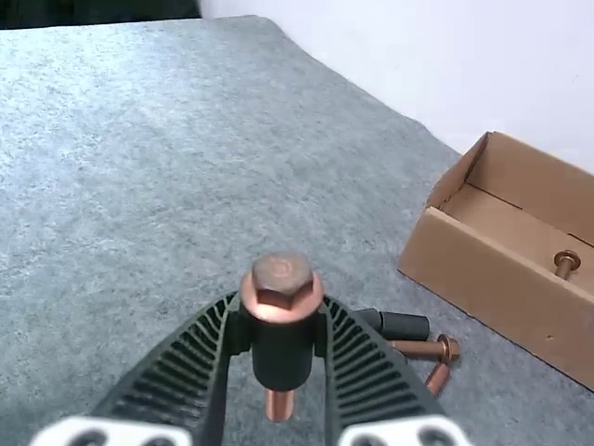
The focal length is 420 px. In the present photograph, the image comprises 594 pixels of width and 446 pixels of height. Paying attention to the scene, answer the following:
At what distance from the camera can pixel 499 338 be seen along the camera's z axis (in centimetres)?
31.8

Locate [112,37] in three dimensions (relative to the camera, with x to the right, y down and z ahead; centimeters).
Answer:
(-25.6, -24.7, 55.8)

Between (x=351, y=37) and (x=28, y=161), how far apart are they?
433 mm

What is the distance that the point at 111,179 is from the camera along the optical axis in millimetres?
360

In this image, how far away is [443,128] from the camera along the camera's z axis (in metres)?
0.534

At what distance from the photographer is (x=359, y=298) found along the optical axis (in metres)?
0.319

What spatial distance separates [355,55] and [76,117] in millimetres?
372

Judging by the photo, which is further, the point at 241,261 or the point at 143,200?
the point at 143,200

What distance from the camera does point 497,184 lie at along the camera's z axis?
0.446 meters

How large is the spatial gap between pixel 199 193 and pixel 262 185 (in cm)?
5.9

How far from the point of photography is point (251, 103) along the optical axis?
0.505 meters

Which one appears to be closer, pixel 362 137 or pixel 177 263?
pixel 177 263

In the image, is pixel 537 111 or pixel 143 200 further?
pixel 537 111

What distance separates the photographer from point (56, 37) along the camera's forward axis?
1.733 ft

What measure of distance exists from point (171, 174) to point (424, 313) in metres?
0.248

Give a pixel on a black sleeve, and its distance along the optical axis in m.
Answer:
(280, 357), 0.123 m

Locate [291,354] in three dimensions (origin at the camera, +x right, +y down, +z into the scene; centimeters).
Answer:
(-0.4, 3.8, 12.2)

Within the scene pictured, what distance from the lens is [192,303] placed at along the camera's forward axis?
287 mm
